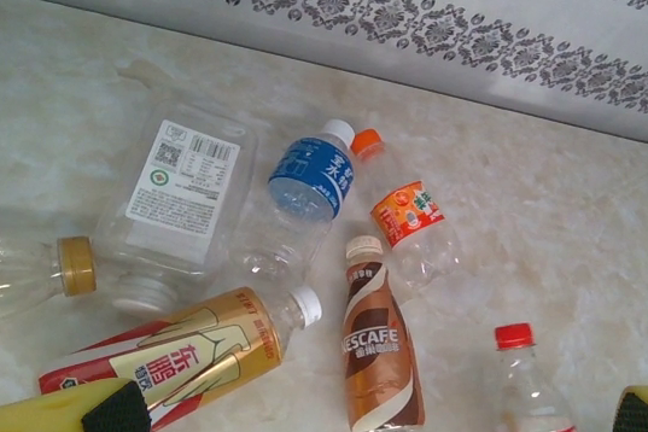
Gust hitting the gold-capped bottle near (41,272) on its centre-facing side: would it move left or right in the photo? Left.
From the camera's view, which way should the orange-label bottle near (407,216) not be slid if it is meant to get closer to the blue-label bottle near (309,175) sideways: left or right? Right.
In top-left-origin pixel coordinates, would checking whether the y of the brown nescafe bottle near (379,356) is below the y of the gold-capped bottle near (41,272) numerically return true? No.
Suppose the orange-label bottle near (407,216) was accidentally set down in the blue-label bottle near (309,175)'s spot. To return it, should it go left or right in this view? Right.
To centre the gold-and-red bottle near (180,356) in the frame, would a right or left pan of the camera help? Left.
Rotating the image by a half turn, which half holds the gold-and-red bottle near (180,356), left or right? Right.
